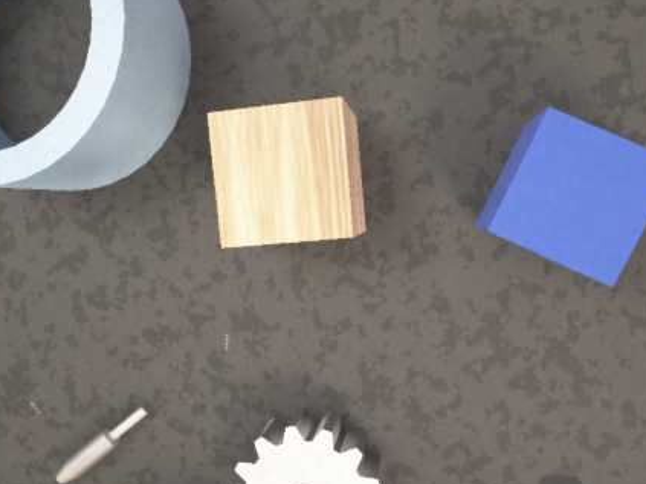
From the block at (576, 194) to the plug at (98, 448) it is 18.8cm.
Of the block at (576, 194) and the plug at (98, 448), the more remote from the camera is the plug.
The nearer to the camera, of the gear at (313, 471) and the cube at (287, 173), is the cube.
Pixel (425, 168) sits 20.0cm from the camera.
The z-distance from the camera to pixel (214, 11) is 20.8cm.
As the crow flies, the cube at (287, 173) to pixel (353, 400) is 9.0cm.
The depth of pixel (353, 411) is 20.9cm.
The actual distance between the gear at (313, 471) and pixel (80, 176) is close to 12.5cm.
